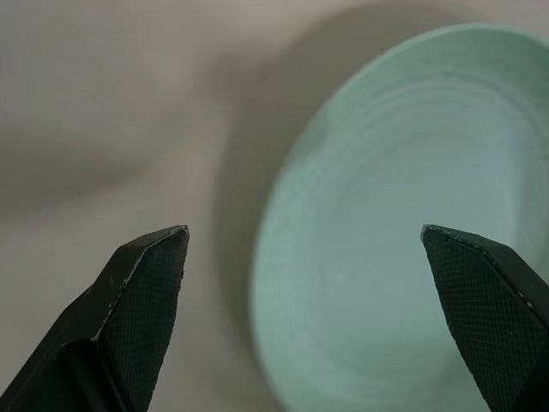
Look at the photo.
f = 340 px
> Which is nearer to the camera, would you say: the surface at [175, 249] or the surface at [79, 317]?
(a) the surface at [79, 317]
(b) the surface at [175, 249]
(a) the surface at [79, 317]
> Please verify whether the lens is less than 0.07 meters from the surface at [161, 149].
(a) No
(b) Yes
(a) No
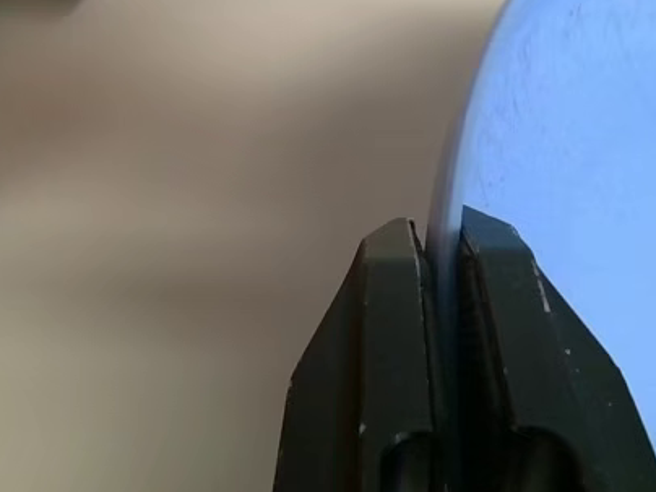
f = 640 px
> Which is nearer to the camera, would you say: the surface at [596, 268] or the surface at [598, 372]?
(a) the surface at [598, 372]
(b) the surface at [596, 268]
(a) the surface at [598, 372]
> Please verify whether the lens is less than 0.047 meters from the surface at [619, 380].
(a) Yes
(b) No
(b) No
